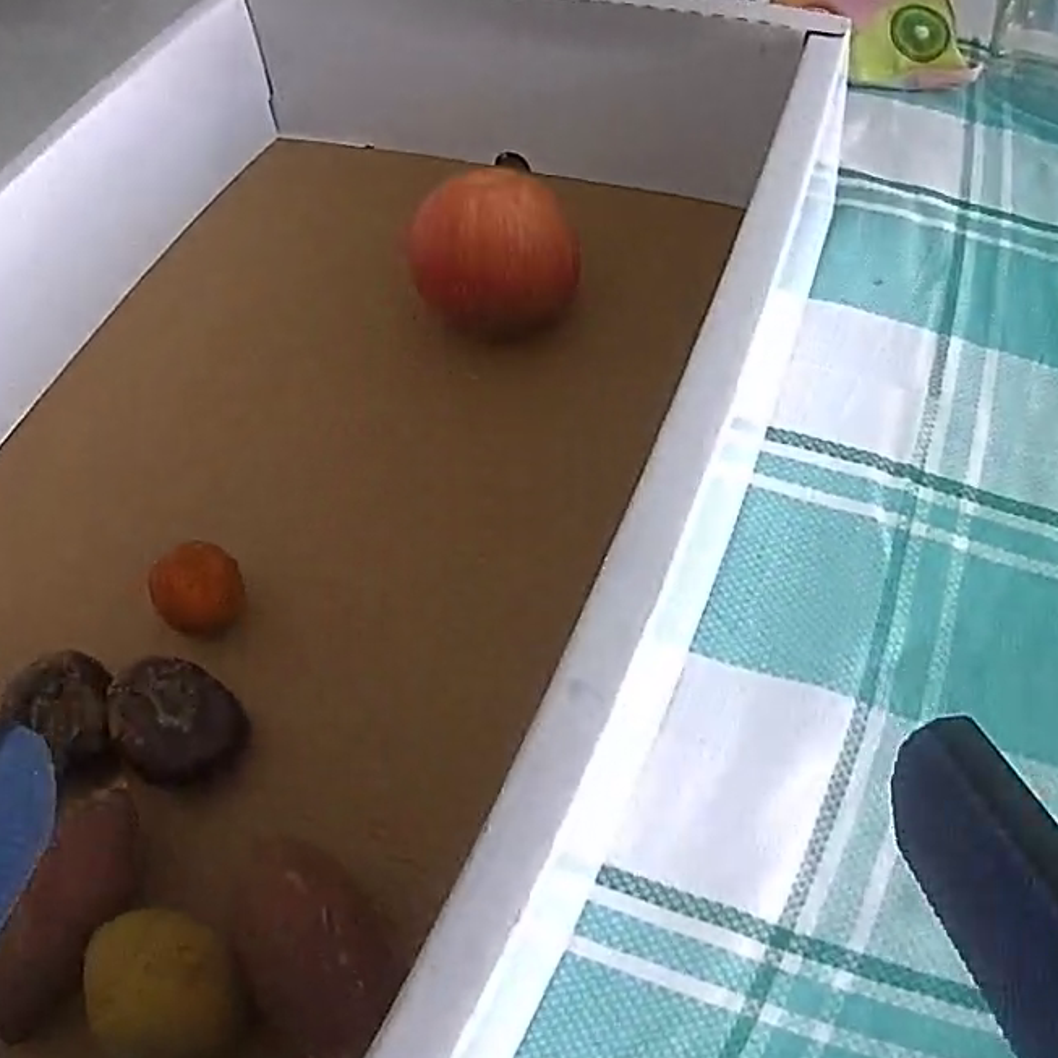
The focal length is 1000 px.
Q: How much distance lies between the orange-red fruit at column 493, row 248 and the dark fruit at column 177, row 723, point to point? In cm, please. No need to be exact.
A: 21 centimetres
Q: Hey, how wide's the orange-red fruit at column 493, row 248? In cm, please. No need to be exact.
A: 7 centimetres
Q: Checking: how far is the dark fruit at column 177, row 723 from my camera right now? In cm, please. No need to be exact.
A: 29 centimetres
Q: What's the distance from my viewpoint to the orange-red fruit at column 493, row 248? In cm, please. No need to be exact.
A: 38 centimetres
